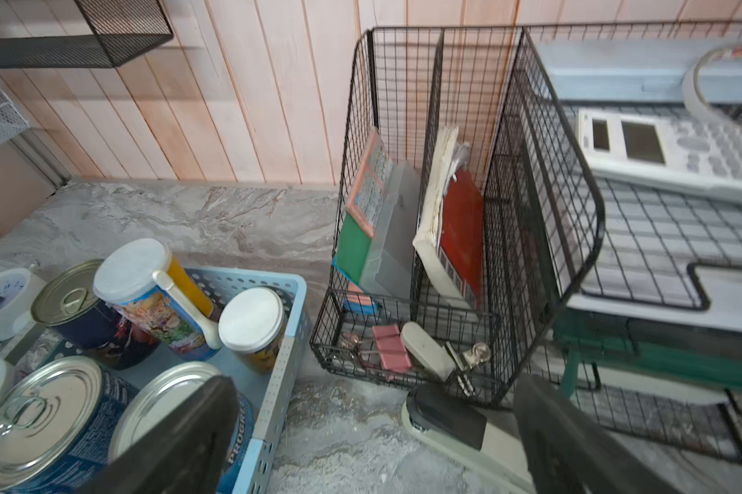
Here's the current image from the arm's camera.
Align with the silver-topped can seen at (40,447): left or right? Left
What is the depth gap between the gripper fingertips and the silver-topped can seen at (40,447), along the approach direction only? 3 inches
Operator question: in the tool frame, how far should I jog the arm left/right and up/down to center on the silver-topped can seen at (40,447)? 10 inches to the left and 6 inches down
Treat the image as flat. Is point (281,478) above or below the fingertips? Below
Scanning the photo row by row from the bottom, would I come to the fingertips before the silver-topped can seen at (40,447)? No
